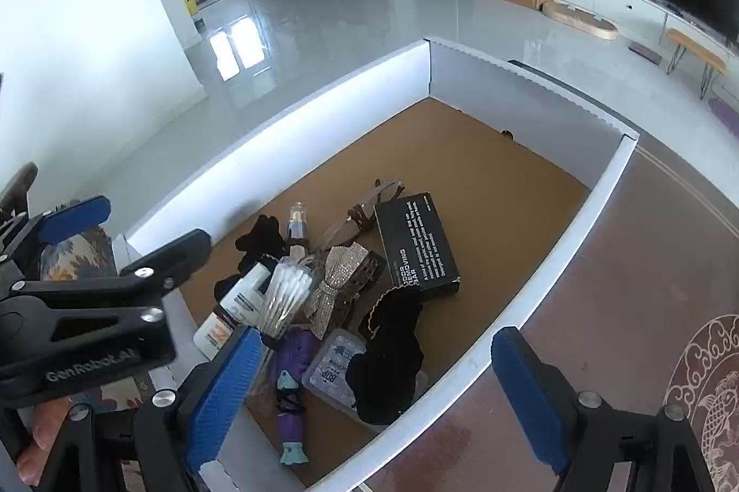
<question>Guess how far the purple fish toy at pixel x=297, y=348 is from the lens. Give it in mm.</question>
<answer>275mm.</answer>
<question>need width of the black box at pixel x=411, y=231
Give it in mm.</question>
<answer>58mm, roughly.</answer>
<question>From the camera, how far is the white bottle at pixel x=240, y=307, in mm?</question>
<answer>I'd say 267mm.</answer>
<question>For this image, determine the depth of the glittery bow at pixel x=351, y=268. Give it in mm.</question>
<answer>I'd say 300mm.</answer>
